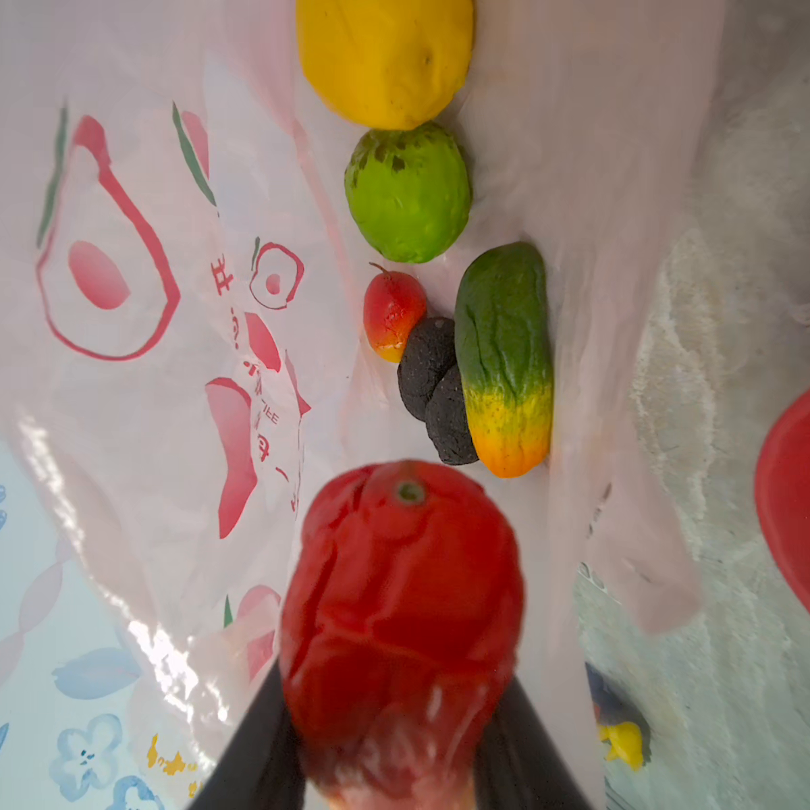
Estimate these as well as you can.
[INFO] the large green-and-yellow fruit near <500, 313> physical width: 5cm
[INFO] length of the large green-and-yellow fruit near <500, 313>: 12cm
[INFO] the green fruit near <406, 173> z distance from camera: 22cm
